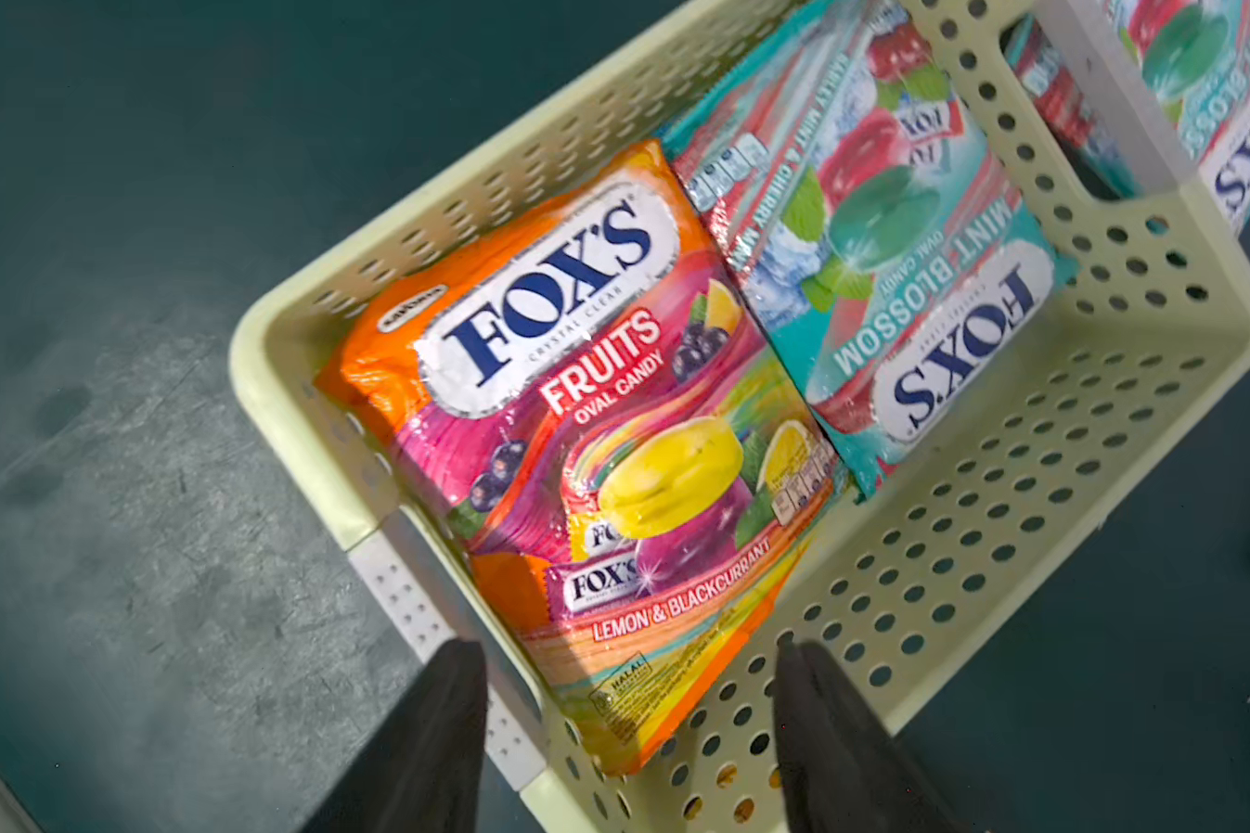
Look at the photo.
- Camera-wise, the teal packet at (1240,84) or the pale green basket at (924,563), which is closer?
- the pale green basket
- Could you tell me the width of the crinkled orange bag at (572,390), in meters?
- 0.115m
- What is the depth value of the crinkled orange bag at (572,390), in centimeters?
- 18.3cm
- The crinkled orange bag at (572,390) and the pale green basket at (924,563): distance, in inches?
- 6.6in
